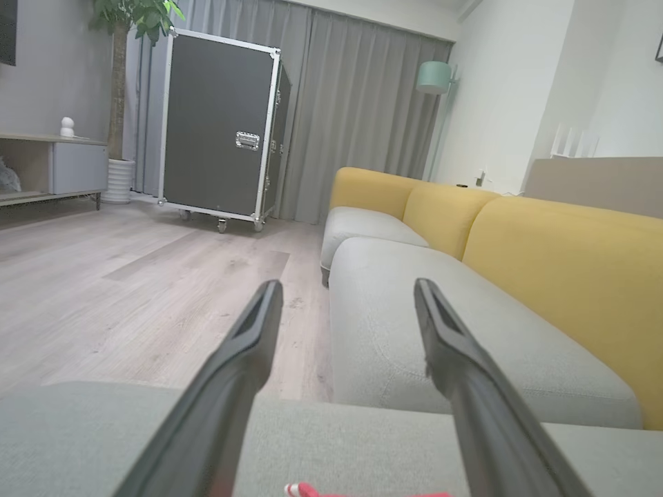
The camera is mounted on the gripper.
Out of point (454, 25) and point (192, 104), which is closer in? -> point (192, 104)
Estimate, in the real 3D scene, the distance from point (454, 25) to point (192, 104). Measure in m. Just the number. -> 2.61
Is point (534, 301) farther from the camera than point (276, 128), or is it the other way around? -> point (276, 128)
I need to know which of point (333, 30) and point (484, 36) is farther from the camera. -> point (333, 30)
